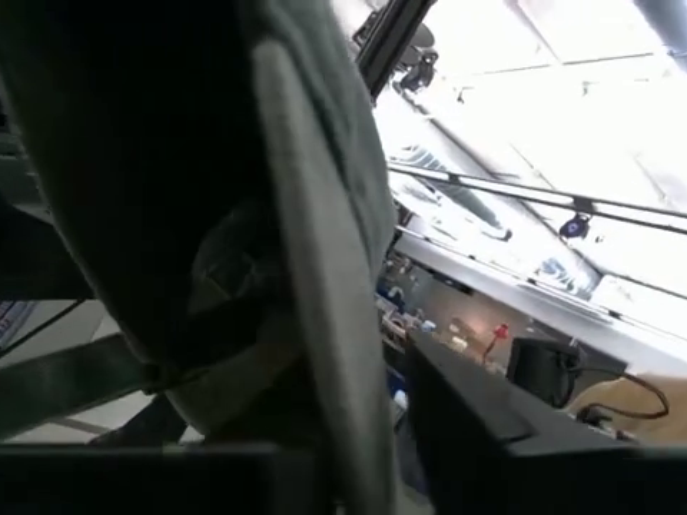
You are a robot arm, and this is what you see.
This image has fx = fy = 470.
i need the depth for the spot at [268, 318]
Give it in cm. 11.6 centimetres
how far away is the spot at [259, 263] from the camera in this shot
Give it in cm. 11.4 centimetres
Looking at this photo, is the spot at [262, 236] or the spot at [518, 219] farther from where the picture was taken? the spot at [518, 219]
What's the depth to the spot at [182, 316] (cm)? 11.8 centimetres
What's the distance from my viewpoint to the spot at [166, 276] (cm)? 11.5 centimetres
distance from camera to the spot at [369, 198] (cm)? 9.8 centimetres
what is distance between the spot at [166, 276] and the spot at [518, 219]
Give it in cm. 493.9 centimetres
